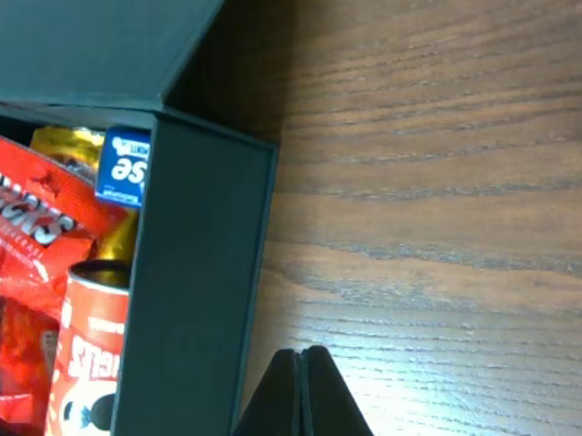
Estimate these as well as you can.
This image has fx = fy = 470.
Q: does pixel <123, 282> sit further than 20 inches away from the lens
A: nope
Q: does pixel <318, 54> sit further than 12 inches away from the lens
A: nope
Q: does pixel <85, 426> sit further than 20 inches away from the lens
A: nope
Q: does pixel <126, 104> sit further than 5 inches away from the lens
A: yep
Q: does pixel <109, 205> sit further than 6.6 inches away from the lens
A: yep
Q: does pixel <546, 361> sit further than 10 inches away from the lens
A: nope
